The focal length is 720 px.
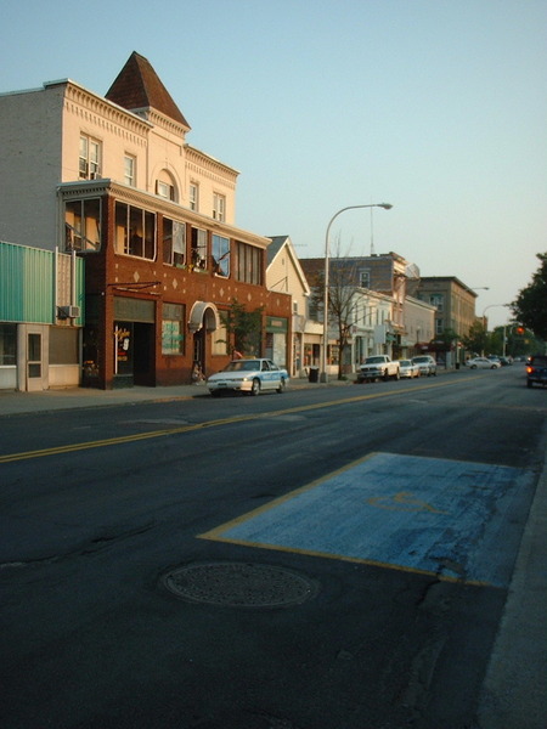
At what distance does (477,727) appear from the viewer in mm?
3418

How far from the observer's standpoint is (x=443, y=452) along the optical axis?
12367mm

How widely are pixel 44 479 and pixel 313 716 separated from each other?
6.36 metres

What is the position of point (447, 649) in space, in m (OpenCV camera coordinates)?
(1.05, 1.71, 4.30)

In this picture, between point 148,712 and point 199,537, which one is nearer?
point 148,712

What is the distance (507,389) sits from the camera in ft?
118

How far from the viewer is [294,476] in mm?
9594

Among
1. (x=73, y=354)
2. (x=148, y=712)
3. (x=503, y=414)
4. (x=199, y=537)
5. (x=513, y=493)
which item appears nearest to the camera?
(x=148, y=712)

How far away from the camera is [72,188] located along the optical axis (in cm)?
2831

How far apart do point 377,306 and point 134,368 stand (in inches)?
1621

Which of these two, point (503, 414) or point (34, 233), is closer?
point (503, 414)

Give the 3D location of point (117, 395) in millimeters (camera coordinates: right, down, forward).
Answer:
(-5641, 1119, 25875)

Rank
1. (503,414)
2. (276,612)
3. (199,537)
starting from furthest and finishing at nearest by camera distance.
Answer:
(503,414)
(199,537)
(276,612)

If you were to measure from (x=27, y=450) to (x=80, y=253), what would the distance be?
18.4 metres

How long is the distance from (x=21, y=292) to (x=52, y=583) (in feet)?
70.4

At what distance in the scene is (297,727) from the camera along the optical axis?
3305 millimetres

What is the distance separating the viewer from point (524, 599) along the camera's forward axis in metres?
5.12

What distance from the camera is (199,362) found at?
36312mm

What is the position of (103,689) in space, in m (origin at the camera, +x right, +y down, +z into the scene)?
(-0.85, 1.62, 3.57)

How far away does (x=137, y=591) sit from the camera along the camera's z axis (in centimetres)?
497

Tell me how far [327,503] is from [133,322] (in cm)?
2419

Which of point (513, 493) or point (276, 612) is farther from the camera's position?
point (513, 493)

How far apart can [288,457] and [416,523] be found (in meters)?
4.24
